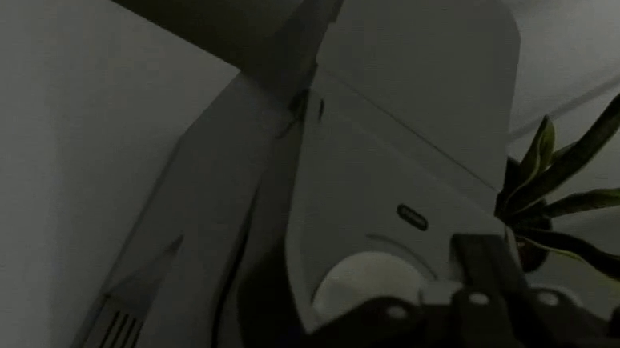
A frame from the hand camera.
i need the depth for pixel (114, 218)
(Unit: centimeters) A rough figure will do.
49
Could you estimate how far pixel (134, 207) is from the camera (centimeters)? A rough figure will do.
50
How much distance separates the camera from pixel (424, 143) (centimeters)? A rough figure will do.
25
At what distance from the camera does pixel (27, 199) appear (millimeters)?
462
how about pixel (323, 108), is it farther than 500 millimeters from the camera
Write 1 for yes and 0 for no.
0
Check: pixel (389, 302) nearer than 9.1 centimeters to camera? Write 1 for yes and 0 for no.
0
